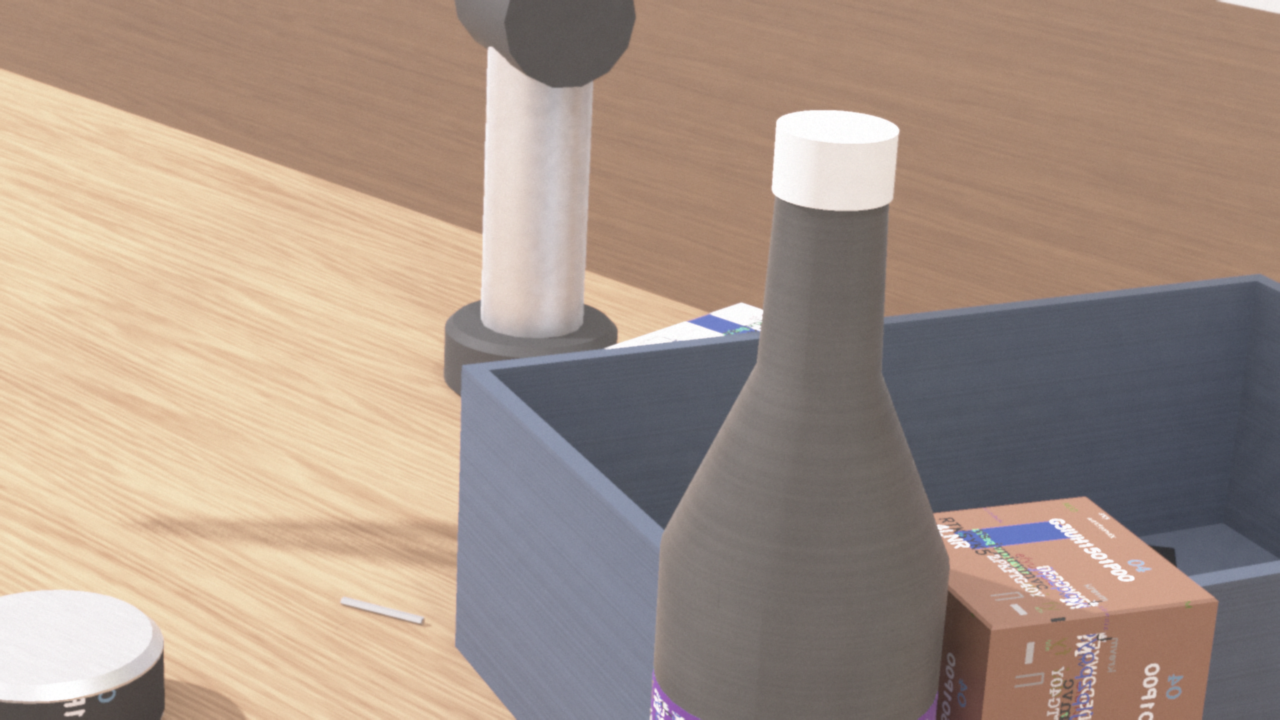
What's the camera depth reading for the bottle @ (x=809, y=479) (cm)? Round it.
Answer:
Maybe 63 cm.
Of point (x=676, y=710) and point (x=88, y=467), which one is farther from the camera?
Answer:
Point (x=88, y=467) is further away.
How far is point (x=289, y=504) located from the bottle @ (x=809, y=479) (cm)? Round it.
Answer:
Best guess: 54 cm.
Depth of point (x=1200, y=442) from the viewer (cm)? Round it.
Answer:
The depth is 113 cm.
Could you work out the distance between point (x=1200, y=442) and point (x=1024, y=210) (cm)? Round it.
Answer:
~307 cm
Which of these is closer to the viewer: point (x=289, y=504) or point (x=1024, y=210)?
Answer:
Point (x=289, y=504) is closer.
Depth estimate for point (x=257, y=488), please. In cm, please. Round it.
Answer:
Roughly 114 cm from the viewpoint.
